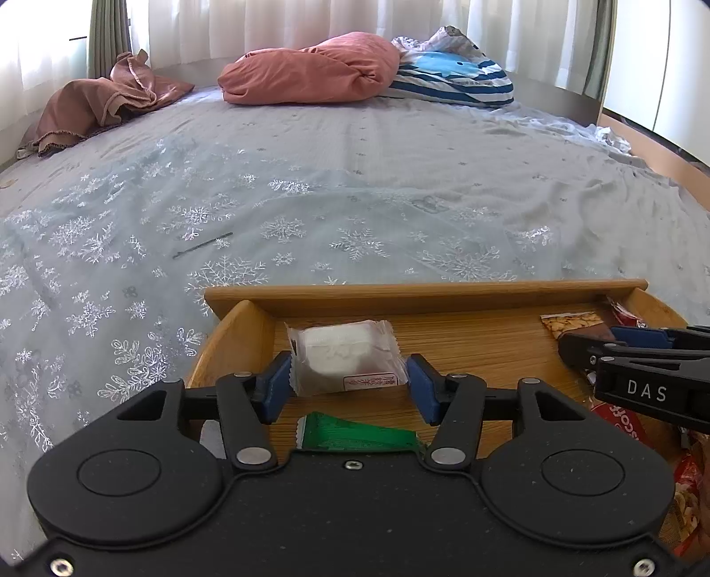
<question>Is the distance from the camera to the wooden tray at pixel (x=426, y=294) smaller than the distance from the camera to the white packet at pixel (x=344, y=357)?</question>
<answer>no</answer>
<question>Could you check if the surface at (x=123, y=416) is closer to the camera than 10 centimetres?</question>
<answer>yes</answer>
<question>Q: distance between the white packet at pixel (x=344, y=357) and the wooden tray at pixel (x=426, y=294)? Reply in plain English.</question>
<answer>Straight line: 7 centimetres.</answer>
